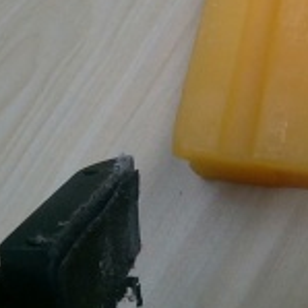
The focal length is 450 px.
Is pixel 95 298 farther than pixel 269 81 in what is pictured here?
No

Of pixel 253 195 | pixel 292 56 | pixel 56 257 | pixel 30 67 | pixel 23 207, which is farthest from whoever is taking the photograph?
pixel 30 67

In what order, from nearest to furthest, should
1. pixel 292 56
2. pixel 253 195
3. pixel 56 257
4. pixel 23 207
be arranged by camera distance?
pixel 56 257, pixel 292 56, pixel 253 195, pixel 23 207

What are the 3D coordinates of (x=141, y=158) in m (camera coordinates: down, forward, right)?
(0.002, 0.171, -0.004)

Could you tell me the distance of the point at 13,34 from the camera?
213 mm

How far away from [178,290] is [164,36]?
0.099m

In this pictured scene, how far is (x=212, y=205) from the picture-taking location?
6.09 inches

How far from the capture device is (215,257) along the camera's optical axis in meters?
0.148

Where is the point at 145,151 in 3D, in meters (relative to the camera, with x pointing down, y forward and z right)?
(-0.001, 0.171, -0.002)

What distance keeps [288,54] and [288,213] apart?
5.2 cm

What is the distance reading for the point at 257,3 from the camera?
0.137m

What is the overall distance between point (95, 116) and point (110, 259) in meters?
0.104

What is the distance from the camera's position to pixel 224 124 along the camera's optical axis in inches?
5.08

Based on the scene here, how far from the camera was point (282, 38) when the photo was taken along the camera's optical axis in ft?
0.428

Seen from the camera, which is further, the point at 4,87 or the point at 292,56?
the point at 4,87

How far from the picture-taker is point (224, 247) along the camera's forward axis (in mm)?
148

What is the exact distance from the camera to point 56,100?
19.3cm

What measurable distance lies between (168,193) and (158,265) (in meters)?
0.025

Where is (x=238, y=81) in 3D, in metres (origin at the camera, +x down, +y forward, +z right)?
(-0.021, 0.131, 0.025)

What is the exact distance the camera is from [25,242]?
0.233 feet

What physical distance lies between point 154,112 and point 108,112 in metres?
0.019

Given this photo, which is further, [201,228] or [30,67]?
[30,67]

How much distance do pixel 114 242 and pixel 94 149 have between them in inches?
3.75
